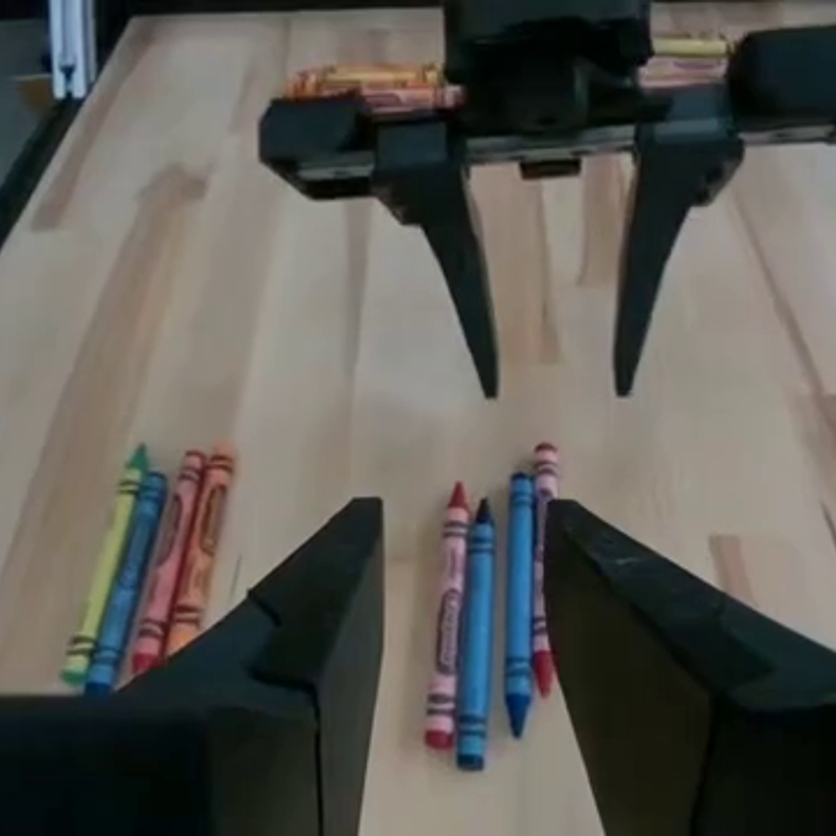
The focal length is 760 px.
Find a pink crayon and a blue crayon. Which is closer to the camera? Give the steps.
Pink crayon: at (453, 523), depth ≈ 26.5 cm
Blue crayon: at (474, 660), depth ≈ 23.5 cm
Comparison: 23.5 < 26.5
Closer: blue crayon
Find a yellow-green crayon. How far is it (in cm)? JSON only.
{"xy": [82, 642], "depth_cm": 24.4}
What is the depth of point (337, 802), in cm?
6.8
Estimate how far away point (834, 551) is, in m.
0.260
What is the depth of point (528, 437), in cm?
29.5
